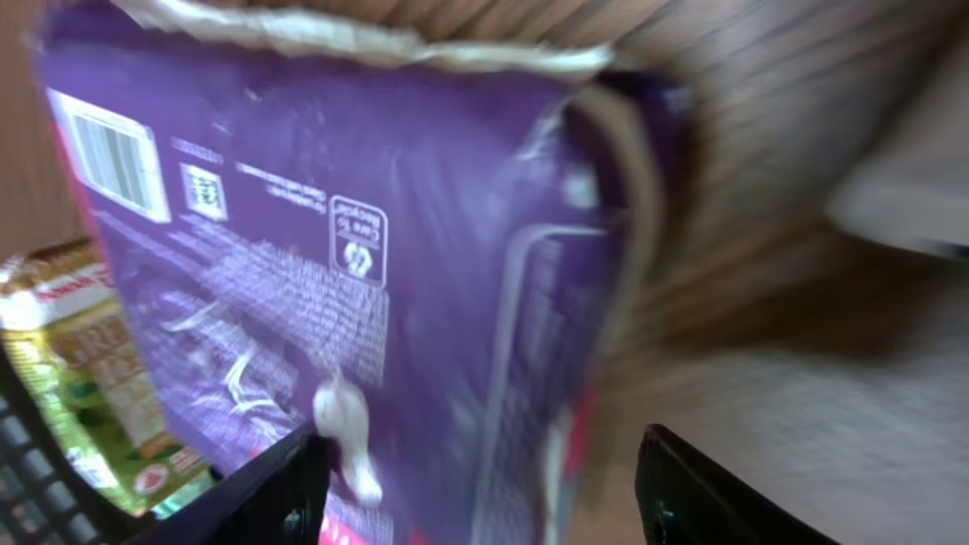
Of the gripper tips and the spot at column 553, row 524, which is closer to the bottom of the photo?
the spot at column 553, row 524

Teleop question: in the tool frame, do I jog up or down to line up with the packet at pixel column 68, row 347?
down

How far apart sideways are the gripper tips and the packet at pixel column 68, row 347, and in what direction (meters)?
0.186 m to the left

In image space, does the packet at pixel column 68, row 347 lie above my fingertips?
yes

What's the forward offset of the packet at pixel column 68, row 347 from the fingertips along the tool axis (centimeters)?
11.2 cm

